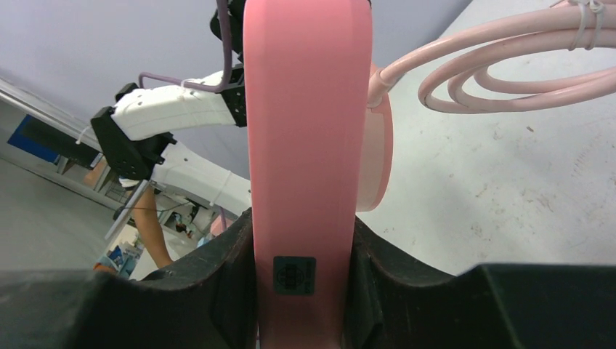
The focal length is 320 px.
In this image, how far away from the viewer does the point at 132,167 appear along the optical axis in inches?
19.29

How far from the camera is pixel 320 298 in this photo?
0.322 ft

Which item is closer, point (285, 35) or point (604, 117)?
point (285, 35)

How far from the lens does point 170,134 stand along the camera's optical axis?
52.7 cm

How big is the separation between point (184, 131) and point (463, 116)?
2.126ft

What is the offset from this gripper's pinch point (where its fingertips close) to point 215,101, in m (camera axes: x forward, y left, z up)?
(0.246, 0.110, 0.109)

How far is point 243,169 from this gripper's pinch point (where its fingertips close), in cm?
76.3

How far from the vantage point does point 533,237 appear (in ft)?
1.03

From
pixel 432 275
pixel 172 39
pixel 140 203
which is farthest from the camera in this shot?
pixel 140 203

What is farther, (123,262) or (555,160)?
(123,262)

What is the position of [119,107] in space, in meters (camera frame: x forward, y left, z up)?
(0.440, 0.262, 0.094)

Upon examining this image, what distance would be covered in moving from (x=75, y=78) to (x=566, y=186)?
36.80 inches

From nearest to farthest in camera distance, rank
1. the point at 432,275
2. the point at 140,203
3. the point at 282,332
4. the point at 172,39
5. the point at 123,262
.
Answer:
the point at 432,275, the point at 282,332, the point at 172,39, the point at 140,203, the point at 123,262

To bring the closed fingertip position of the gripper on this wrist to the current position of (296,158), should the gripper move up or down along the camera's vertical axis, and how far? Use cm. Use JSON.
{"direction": "up", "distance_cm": 2.2}

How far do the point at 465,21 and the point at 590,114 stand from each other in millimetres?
394

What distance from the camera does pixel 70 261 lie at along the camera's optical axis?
255.7cm

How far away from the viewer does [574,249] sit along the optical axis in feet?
0.92

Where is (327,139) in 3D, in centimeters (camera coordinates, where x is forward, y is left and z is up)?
(8.1, -0.6, 0.9)

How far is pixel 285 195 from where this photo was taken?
8.6 cm

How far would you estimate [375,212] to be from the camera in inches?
21.75

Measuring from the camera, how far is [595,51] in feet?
1.20

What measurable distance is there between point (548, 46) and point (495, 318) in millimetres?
133

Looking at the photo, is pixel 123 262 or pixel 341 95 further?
pixel 123 262

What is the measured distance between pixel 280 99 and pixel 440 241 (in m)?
0.39

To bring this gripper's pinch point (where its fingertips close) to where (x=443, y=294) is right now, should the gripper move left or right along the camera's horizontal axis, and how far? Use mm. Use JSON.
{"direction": "right", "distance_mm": 21}

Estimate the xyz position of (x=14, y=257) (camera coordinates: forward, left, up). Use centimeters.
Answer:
(238.7, 222.7, -63.6)
